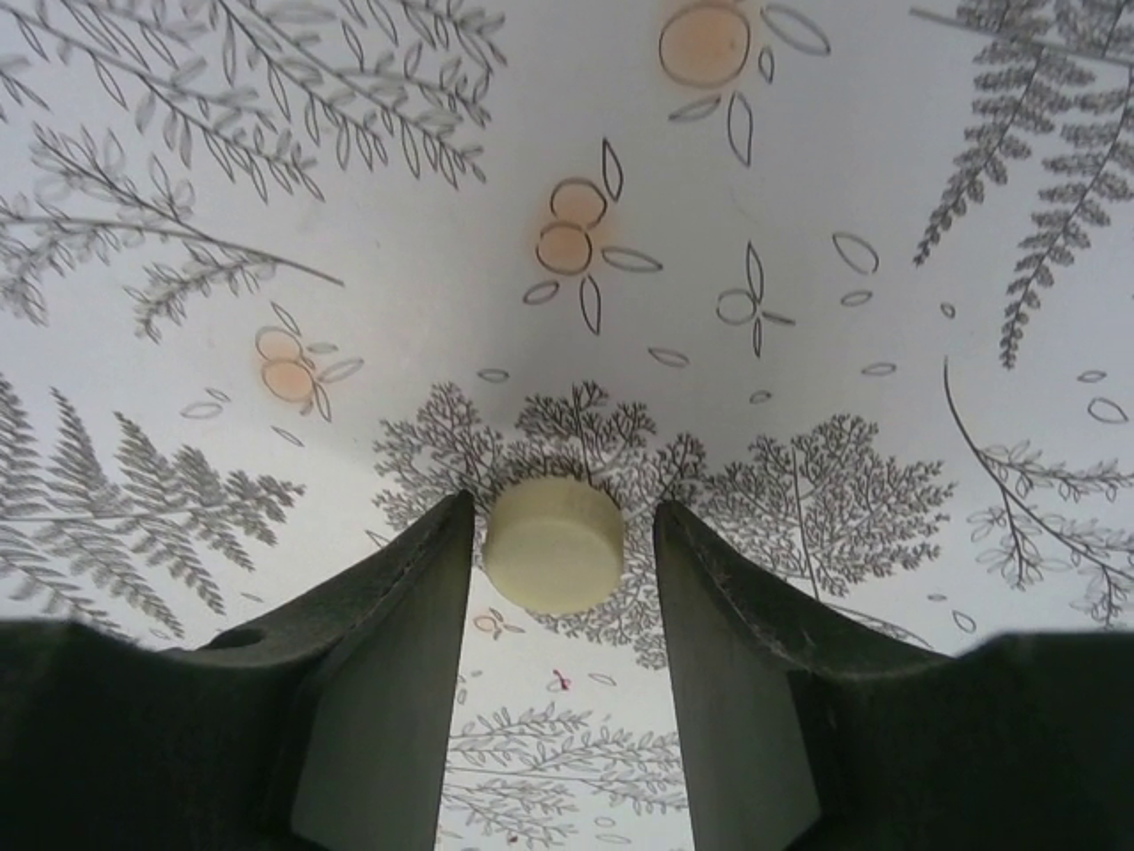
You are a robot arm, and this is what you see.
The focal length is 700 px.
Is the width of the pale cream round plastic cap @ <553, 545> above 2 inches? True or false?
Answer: False
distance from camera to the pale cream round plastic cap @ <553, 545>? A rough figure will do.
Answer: Around 6 inches
